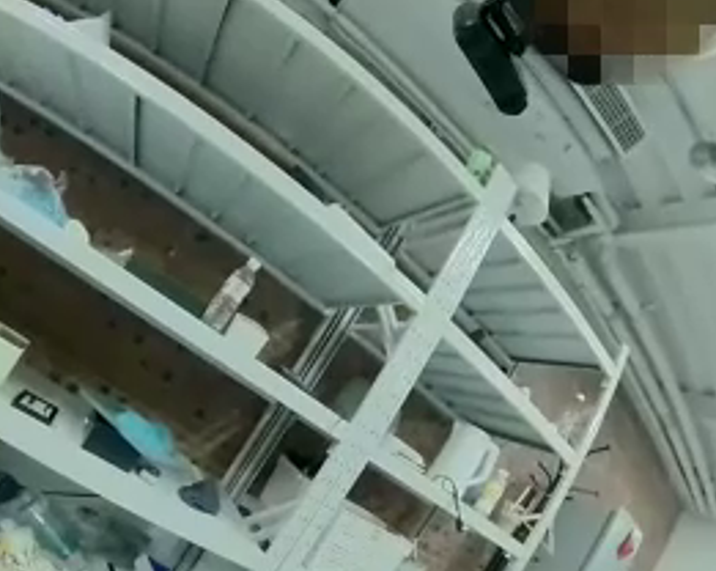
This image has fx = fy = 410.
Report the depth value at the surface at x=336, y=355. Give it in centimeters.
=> The surface at x=336, y=355 sits about 166.8 cm away.
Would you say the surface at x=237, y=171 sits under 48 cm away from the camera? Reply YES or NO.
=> NO
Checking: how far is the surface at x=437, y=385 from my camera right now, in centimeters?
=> Somewhere near 179.8 cm.
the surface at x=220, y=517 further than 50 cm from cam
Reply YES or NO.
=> YES
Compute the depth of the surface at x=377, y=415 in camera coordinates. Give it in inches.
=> Roughly 42.5 in from the viewpoint.
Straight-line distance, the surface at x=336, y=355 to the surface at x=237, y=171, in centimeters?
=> They're about 86.5 cm apart.
